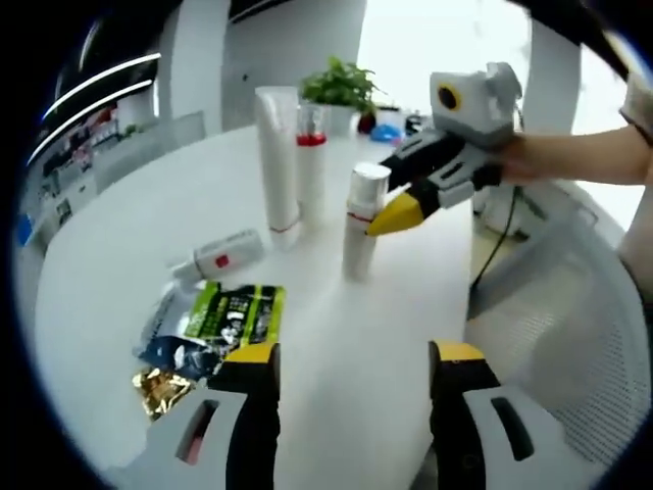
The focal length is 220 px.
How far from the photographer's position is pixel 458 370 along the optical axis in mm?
76

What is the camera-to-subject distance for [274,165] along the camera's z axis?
0.617 feet

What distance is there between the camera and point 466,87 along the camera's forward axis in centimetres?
11.1

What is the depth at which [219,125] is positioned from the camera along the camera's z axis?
2.08 meters

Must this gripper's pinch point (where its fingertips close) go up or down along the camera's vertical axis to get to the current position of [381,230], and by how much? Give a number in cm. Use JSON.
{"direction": "up", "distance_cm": 6.8}

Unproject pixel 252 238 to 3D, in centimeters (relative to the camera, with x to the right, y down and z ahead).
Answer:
(-11.1, -1.5, 23.6)

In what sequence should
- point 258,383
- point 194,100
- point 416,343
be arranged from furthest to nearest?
point 194,100 → point 416,343 → point 258,383

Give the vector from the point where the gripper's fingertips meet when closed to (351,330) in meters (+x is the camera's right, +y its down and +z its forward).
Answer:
(0.006, 0.023, 0.069)

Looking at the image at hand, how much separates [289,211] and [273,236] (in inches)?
1.48

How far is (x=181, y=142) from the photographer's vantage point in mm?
1192

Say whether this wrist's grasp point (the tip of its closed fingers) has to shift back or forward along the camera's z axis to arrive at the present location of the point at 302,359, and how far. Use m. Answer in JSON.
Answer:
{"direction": "forward", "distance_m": 0.042}

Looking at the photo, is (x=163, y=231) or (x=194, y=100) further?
(x=194, y=100)

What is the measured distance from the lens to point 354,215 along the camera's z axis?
0.18 m

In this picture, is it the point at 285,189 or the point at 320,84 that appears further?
the point at 320,84

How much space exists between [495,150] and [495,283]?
15.9 centimetres

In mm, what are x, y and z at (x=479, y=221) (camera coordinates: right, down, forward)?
(1326, -306, 1889)

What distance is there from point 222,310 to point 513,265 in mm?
329

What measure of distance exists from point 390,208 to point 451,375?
130 millimetres

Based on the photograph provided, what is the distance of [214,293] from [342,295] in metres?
0.14

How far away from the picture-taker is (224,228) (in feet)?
0.94

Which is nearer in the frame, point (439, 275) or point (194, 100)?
point (439, 275)

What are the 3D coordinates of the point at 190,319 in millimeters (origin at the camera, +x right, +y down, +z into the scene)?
(-159, 68, 169)

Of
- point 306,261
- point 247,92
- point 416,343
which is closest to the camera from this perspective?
point 416,343

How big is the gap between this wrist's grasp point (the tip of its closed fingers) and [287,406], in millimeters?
84

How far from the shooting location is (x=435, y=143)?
0.591ft

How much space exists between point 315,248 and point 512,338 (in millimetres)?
273

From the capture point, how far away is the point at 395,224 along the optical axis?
0.17m
